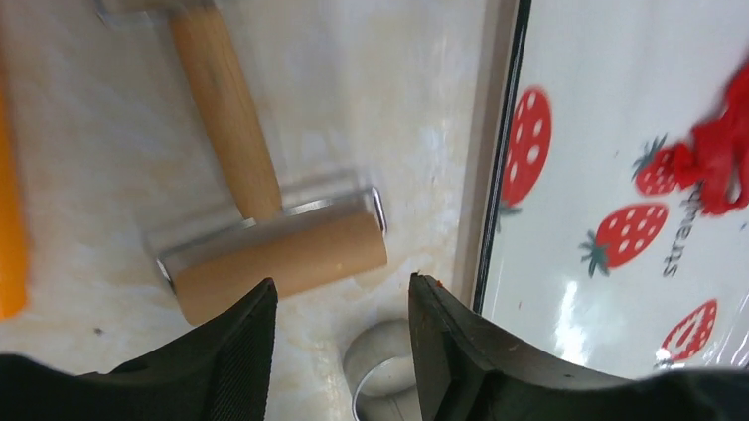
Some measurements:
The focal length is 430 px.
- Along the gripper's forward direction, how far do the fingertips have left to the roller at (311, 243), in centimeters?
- approx. 5.4 cm
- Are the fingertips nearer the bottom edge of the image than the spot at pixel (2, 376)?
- no
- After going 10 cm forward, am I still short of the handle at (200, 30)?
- no
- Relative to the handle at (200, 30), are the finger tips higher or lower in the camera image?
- lower
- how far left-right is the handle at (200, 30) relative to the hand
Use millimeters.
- left 57 mm
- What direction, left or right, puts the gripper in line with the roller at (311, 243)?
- left
